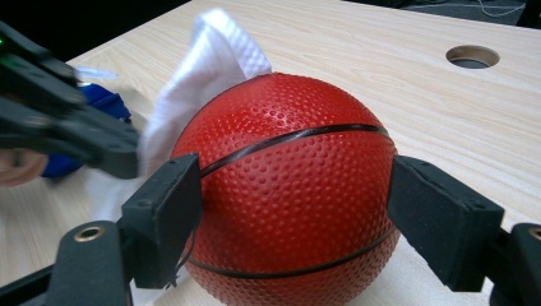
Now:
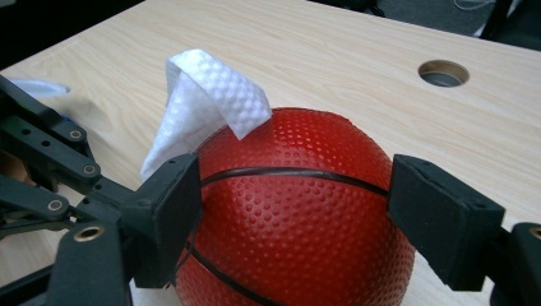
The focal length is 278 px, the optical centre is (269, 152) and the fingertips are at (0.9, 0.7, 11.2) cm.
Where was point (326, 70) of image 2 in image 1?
[354, 58]
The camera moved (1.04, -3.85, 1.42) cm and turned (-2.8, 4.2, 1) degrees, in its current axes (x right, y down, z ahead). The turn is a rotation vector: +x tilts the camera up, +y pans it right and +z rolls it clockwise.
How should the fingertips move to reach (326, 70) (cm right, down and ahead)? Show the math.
Match in image 1: (354, 58)
Lens distortion: small
With the camera's turn undone = (354, 58) rotated by (2.8, -4.2, -1) degrees = (332, 43)
Disparity in y = 43 − 70 = -27 px
Pixels from centre = 43 − 152 = -109 px
Depth = (focal length × move down − pixels from centre × move ahead) ÷ disparity = (278 × (-3.85) − (-109) × 1.42) ÷ (-27) = (-1070.3 − (-154.78)) ÷ (-27) = -915.52 ÷ (-27) = 33.9 cm
Right of the camera ≈ 6.8 cm
Down from the camera ≈ -10.0 cm
Offset = (right, down, depth) − fingertips = (6.8, -10.0, 33.9) − (0.9, 0.7, 11.2) = (5.9, -10.7, 22.7) cm
Would the fingertips close on that exact spot? no
